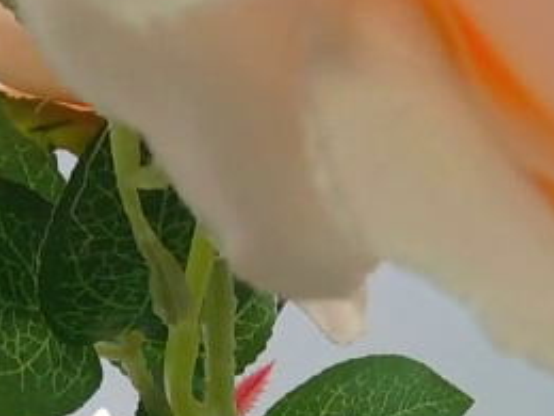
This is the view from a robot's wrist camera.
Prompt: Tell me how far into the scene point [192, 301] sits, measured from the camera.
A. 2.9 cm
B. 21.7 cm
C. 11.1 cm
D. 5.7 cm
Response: C

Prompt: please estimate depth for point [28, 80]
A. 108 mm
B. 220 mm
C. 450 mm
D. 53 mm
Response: A

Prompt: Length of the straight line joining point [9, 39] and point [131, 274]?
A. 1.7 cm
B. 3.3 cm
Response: B

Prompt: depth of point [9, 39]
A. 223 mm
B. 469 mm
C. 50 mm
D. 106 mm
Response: D

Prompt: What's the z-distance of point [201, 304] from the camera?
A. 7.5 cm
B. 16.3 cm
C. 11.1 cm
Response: C

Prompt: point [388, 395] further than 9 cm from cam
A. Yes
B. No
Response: A

